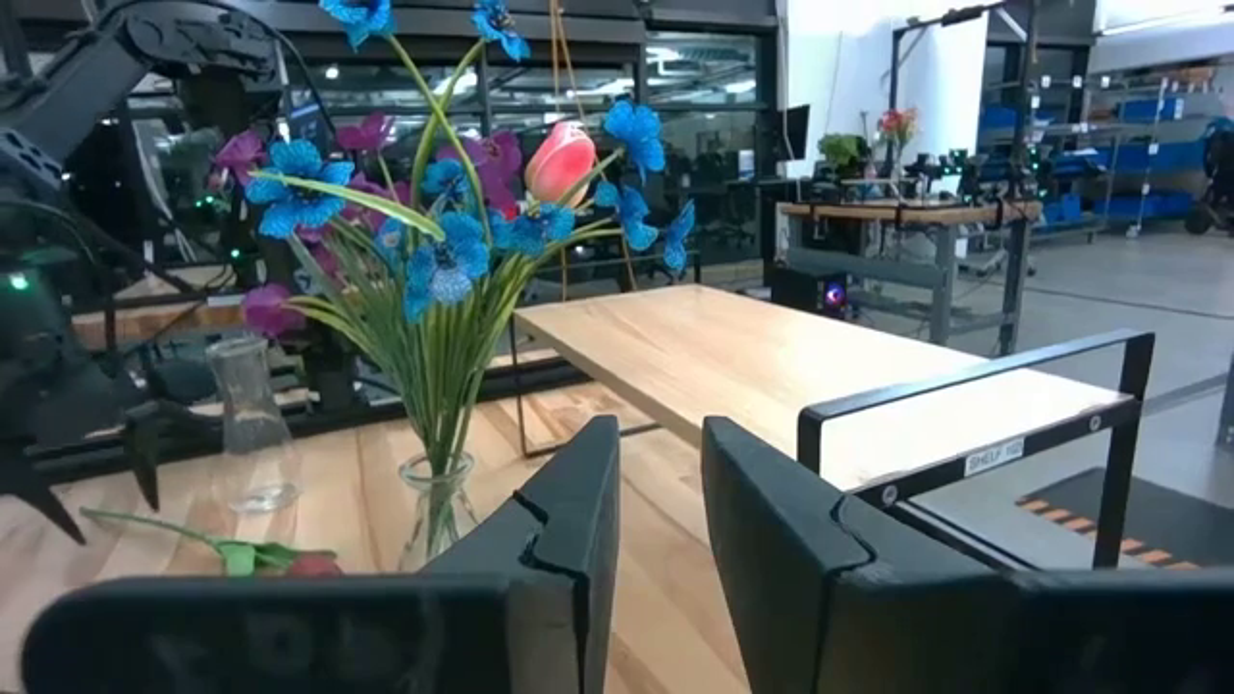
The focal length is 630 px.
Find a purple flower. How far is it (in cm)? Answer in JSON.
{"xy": [272, 319], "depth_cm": 63.3}
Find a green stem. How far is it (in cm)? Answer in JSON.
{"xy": [469, 170], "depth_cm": 26.1}
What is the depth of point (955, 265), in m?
2.99
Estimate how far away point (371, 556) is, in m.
0.46
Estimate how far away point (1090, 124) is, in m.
5.11
